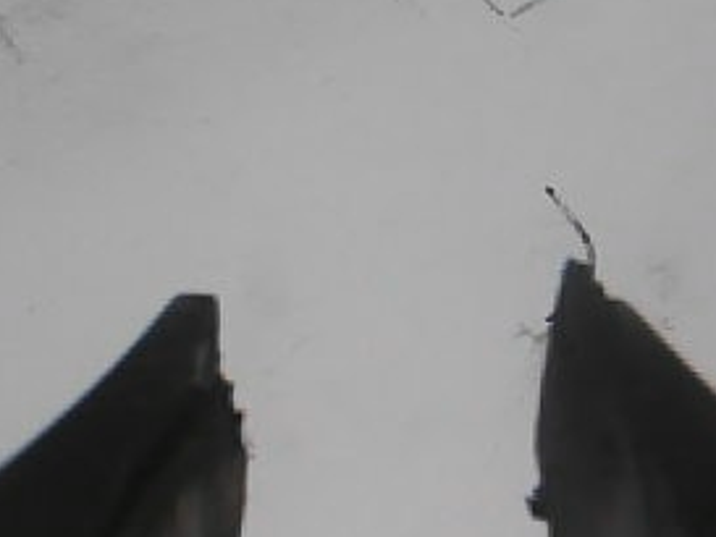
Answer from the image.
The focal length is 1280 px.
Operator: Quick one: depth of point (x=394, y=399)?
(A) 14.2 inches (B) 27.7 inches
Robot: (A) 14.2 inches
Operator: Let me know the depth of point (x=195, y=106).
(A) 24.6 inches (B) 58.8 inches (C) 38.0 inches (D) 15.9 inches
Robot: (D) 15.9 inches
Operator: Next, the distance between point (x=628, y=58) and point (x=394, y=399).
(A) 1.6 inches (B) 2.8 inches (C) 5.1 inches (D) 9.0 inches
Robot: (C) 5.1 inches
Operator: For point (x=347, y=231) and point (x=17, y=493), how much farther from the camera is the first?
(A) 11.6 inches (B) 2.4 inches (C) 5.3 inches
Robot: (A) 11.6 inches
